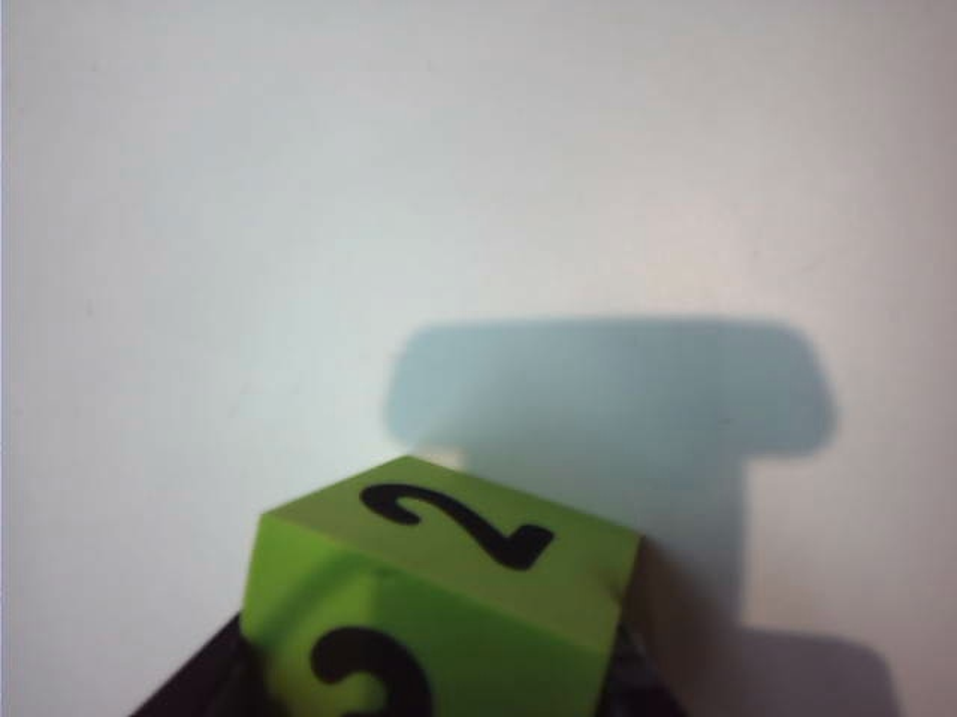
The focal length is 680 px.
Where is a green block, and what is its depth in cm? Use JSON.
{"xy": [420, 589], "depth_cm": 8.7}
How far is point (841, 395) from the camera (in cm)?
11.6
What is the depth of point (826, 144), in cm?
11.6
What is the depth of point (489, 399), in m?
0.133
